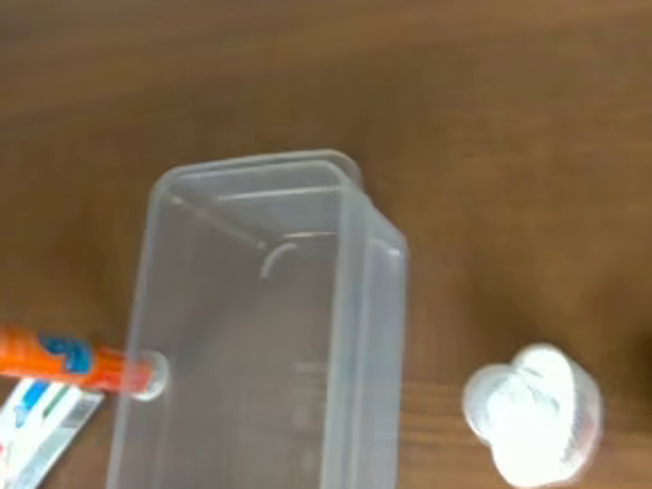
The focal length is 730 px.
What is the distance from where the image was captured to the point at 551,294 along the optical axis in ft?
1.356

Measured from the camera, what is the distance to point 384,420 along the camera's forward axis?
0.415 metres

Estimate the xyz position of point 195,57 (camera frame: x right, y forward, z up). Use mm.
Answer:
(-100, 606, 148)

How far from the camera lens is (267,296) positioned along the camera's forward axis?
0.507m

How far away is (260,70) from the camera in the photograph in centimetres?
57.0

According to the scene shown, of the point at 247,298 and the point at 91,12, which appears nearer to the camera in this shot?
the point at 247,298

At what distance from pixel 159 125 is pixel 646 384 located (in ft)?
1.360

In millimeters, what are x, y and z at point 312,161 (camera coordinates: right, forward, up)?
(-5, 395, 44)

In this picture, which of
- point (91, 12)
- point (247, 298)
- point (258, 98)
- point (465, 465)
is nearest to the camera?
point (465, 465)

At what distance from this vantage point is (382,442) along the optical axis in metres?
0.409

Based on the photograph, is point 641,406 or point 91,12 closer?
point 641,406

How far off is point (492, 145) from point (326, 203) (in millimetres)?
113

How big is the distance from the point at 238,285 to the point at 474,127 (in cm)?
19.2

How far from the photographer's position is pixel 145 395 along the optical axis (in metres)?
0.448

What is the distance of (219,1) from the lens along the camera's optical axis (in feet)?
2.008

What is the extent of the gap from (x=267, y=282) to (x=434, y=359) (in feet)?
0.440

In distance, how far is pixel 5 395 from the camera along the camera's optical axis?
59.6cm

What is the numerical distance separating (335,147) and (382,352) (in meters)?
0.166

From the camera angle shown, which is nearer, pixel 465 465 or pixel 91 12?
pixel 465 465

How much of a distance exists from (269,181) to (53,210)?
0.281 meters

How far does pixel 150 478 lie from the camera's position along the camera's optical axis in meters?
0.455

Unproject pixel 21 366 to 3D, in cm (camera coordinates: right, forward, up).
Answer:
(-16.8, 43.5, -6.9)

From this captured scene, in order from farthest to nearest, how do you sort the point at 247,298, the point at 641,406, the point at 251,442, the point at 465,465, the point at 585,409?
the point at 247,298 > the point at 251,442 > the point at 465,465 > the point at 641,406 > the point at 585,409
